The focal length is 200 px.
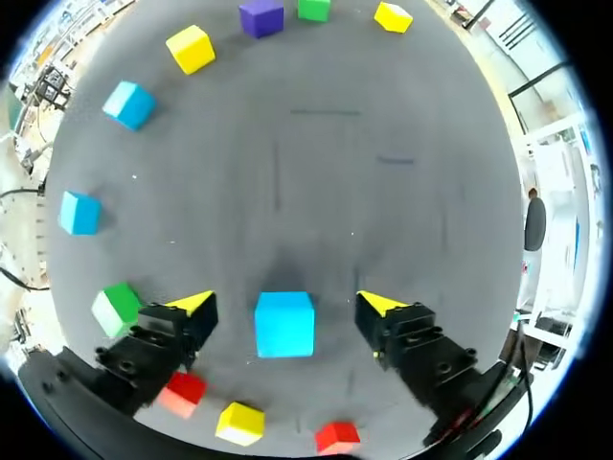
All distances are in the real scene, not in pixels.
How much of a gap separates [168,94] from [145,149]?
2.07 inches

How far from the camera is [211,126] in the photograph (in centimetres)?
12.2

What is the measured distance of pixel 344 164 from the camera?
12.6 centimetres

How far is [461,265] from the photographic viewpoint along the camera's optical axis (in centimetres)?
13.1

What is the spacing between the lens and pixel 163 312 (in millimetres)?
66

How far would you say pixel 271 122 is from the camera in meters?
0.124

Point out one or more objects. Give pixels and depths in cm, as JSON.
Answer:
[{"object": "dark table", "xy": [316, 172], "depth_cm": 12.5}]

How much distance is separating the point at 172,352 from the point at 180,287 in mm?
72

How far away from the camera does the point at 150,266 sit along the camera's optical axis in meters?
0.118

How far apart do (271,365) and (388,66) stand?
0.272 meters

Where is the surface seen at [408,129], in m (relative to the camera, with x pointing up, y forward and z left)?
(0.074, 0.130, -0.092)

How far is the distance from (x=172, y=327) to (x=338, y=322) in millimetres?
104

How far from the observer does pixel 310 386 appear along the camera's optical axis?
0.122 metres

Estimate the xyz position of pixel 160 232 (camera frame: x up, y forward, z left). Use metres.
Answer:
(-0.007, 0.119, 0.092)

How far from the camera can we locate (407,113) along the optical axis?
0.130 meters
